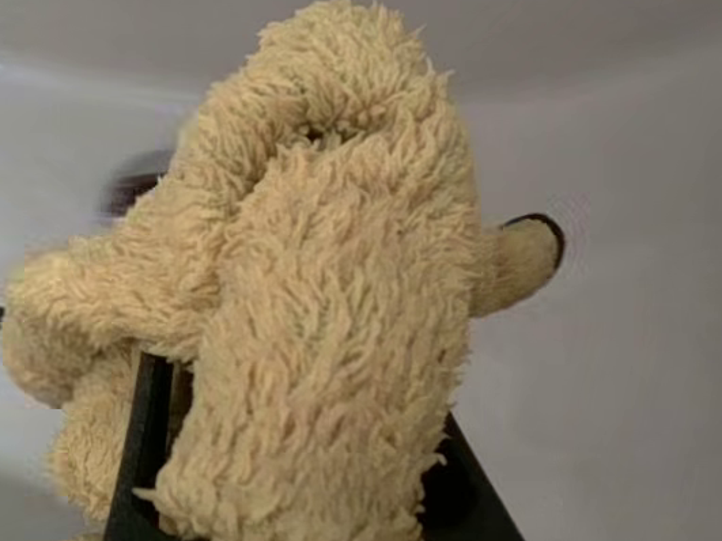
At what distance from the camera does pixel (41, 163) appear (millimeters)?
Pixel (41, 163) sits about 492 mm away.
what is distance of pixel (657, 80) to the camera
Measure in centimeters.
It's 38.8 cm away.
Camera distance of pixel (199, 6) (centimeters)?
Around 42.1 cm.
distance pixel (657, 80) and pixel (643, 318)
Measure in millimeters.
98 mm
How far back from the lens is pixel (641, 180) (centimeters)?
I'd estimate 39.2 cm.
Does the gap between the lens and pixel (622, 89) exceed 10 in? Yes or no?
Yes.
